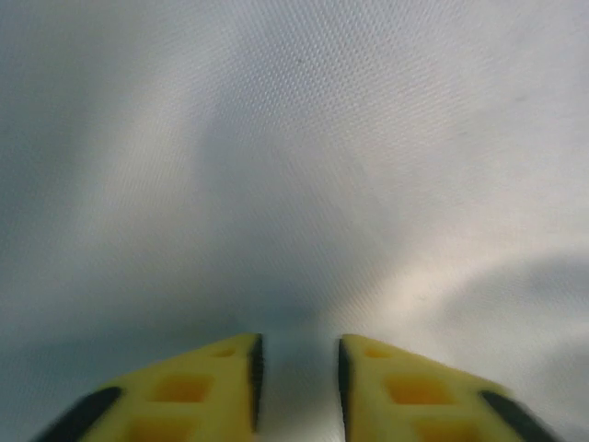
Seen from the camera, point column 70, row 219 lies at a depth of 8.7 centimetres.
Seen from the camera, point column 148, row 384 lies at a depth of 6.5 centimetres.
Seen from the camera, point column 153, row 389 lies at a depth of 6.5 centimetres.
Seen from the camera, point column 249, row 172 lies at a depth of 9.0 centimetres.
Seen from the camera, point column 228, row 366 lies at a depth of 7.2 centimetres.
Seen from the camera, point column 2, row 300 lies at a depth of 8.9 centimetres.
